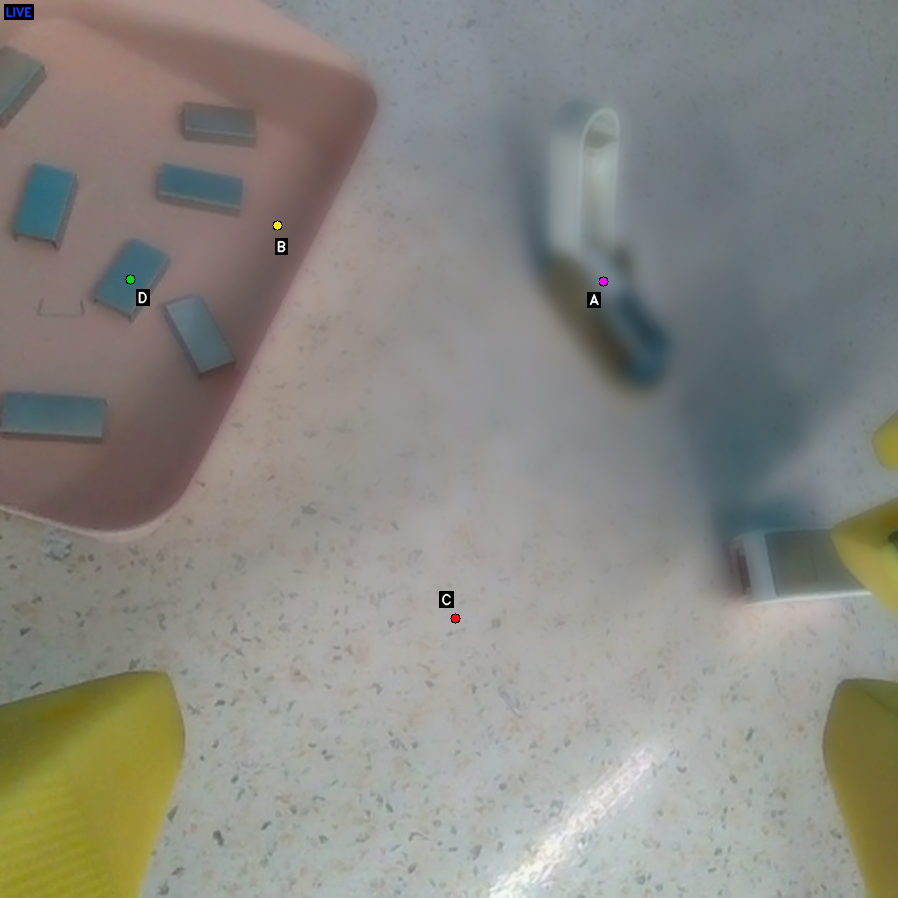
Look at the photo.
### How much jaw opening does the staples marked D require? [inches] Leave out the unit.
0.6

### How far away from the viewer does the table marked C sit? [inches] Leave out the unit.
9.7

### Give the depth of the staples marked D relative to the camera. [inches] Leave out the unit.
9.2

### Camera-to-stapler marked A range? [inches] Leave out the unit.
11.3

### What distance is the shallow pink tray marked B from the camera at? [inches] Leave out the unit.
10.4

